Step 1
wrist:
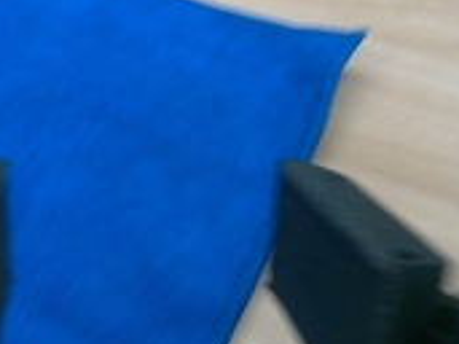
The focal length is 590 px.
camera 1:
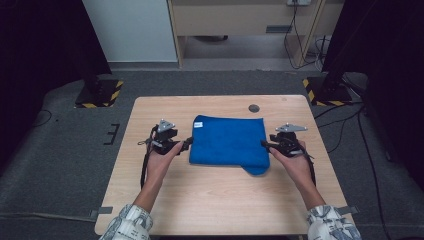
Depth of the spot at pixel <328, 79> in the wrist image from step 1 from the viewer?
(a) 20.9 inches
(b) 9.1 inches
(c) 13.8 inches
(b) 9.1 inches

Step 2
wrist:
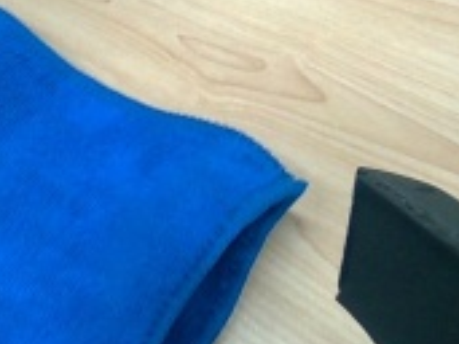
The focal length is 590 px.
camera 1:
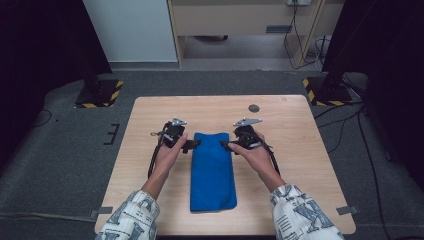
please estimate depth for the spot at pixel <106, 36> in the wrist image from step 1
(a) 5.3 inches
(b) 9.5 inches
(b) 9.5 inches

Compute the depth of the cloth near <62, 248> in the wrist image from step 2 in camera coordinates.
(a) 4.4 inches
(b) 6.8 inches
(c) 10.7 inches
(b) 6.8 inches

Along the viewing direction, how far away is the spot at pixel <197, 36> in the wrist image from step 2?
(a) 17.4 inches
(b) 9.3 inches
(b) 9.3 inches

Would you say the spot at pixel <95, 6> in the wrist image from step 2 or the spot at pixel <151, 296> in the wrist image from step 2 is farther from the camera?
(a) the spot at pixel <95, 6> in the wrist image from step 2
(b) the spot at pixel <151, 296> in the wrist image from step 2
(a) the spot at pixel <95, 6> in the wrist image from step 2

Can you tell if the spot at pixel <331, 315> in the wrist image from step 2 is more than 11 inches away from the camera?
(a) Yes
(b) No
(b) No

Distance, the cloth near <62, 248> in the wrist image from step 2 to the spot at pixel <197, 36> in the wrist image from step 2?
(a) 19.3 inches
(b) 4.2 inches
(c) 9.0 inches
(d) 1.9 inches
(b) 4.2 inches

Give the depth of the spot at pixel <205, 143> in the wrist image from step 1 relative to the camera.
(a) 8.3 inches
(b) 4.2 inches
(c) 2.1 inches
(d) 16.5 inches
(a) 8.3 inches

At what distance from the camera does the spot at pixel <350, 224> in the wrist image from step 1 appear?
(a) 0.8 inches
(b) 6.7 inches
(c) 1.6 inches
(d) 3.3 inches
(d) 3.3 inches

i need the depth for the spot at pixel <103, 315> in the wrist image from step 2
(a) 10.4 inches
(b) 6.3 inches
(b) 6.3 inches

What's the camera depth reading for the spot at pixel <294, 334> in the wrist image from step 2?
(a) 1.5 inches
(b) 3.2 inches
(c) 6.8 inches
(c) 6.8 inches

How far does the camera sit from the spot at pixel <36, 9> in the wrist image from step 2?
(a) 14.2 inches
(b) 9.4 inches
(b) 9.4 inches

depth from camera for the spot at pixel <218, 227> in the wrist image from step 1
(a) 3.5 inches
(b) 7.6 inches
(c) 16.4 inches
(b) 7.6 inches

